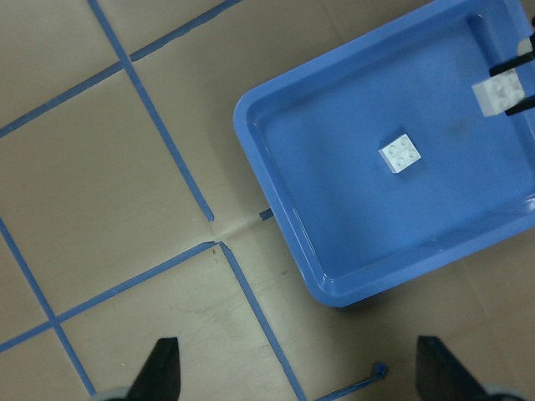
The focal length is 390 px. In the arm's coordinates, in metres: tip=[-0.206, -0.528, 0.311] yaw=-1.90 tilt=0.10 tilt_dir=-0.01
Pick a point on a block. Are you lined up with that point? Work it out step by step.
Block: at (399, 154)
Spot straight below the gripper: (290, 248)
Error right in the picture ≈ 0.125 m
Error up in the picture ≈ 0.104 m
Picture right, in the arm's axes = (cos(yaw), sin(yaw)) = (cos(-1.90), sin(-1.90)) = (-0.323, -0.946)
Picture up, in the arm's axes = (-sin(yaw), cos(yaw)) = (0.946, -0.323)
Move = error right × picture right + error up × picture up = 0.125 × (-0.323, -0.946) + 0.104 × (0.946, -0.323) = (0.058, -0.152) m
Target = tip + move = (-0.206, -0.528) + (0.058, -0.152) = (-0.148, -0.680) m
Distance to move = √(0.058² + (-0.152)²) = 0.163 m
Lined up (within 0.02 m)? 0.163 ≥ 0.02, so no
